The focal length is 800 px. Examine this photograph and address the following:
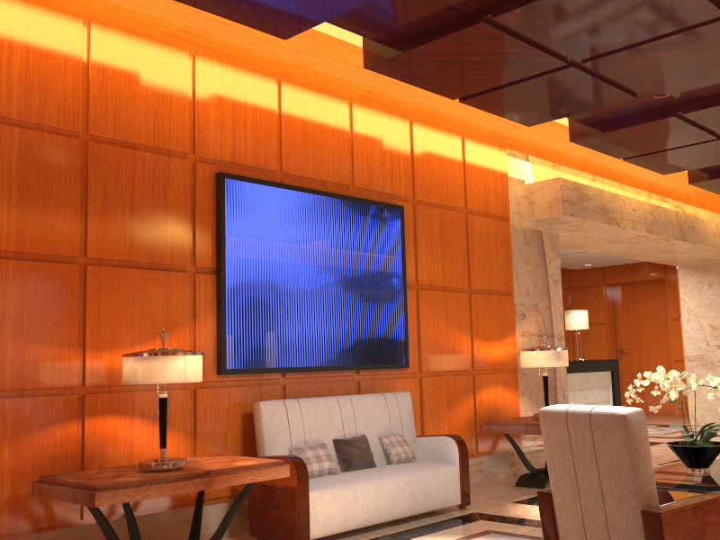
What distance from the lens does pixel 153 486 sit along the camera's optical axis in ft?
13.9

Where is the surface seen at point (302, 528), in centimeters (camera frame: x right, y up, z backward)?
(-36, -165, -509)

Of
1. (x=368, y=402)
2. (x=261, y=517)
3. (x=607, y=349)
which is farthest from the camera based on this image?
(x=607, y=349)

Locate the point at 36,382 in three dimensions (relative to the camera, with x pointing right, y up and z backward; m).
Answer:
(-1.90, -0.66, -4.73)

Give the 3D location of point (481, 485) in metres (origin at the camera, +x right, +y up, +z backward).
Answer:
(1.16, -2.05, -7.56)

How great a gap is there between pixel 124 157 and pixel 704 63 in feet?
13.7

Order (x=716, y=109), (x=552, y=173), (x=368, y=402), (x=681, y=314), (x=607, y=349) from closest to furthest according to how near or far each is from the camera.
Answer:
(x=368, y=402)
(x=716, y=109)
(x=552, y=173)
(x=681, y=314)
(x=607, y=349)

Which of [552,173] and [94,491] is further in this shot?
[552,173]

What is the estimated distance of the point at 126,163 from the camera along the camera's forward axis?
530 centimetres

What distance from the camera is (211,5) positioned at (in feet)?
15.4

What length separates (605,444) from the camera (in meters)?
3.22

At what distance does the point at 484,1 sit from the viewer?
4911 millimetres

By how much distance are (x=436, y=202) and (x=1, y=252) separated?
13.5ft

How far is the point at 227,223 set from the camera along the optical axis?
18.9 feet

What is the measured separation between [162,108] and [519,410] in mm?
4813

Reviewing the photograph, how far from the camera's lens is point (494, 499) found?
679 centimetres

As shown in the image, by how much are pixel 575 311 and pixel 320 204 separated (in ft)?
25.2

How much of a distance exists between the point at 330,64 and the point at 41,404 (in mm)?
3668

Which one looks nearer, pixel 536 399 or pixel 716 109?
pixel 716 109

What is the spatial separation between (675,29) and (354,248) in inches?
116

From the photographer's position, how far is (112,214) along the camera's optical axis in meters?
5.19

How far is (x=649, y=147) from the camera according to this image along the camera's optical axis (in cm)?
804

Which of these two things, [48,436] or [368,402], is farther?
[368,402]
